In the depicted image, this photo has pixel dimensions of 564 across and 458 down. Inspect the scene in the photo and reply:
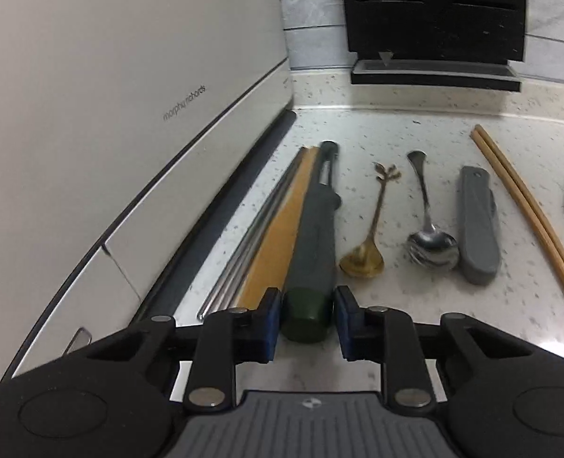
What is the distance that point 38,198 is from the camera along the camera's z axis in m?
0.106

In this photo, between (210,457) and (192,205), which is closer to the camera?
(210,457)

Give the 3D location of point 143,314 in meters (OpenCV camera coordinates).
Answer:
(-0.073, 0.045, 0.171)

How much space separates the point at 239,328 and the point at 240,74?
0.197 metres

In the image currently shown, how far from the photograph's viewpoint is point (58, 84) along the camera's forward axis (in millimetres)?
104

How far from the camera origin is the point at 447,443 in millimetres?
47

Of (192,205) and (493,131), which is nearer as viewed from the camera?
(192,205)

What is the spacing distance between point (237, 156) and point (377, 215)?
10.8 cm

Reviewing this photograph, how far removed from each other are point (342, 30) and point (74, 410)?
0.353 meters

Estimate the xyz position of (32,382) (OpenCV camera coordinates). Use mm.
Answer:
(-55, 34, 57)

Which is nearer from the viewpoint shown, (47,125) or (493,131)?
(47,125)

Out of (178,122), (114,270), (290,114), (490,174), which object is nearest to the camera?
(114,270)

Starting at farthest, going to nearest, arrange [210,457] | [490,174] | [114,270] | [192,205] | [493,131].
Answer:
[493,131] → [490,174] → [192,205] → [114,270] → [210,457]

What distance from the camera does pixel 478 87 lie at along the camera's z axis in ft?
0.817

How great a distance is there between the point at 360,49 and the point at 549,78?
8.03 inches

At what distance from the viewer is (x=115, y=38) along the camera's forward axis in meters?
0.125

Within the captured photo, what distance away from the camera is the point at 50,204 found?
0.111 meters

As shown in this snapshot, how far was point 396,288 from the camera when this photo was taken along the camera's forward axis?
0.171 metres

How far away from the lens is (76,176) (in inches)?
4.79

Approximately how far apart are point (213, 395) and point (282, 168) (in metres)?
0.227

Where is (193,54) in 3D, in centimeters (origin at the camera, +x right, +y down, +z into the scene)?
(-5.3, -9.9, 18.1)

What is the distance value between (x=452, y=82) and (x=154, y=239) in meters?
0.260

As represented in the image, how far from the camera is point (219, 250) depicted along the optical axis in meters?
0.215
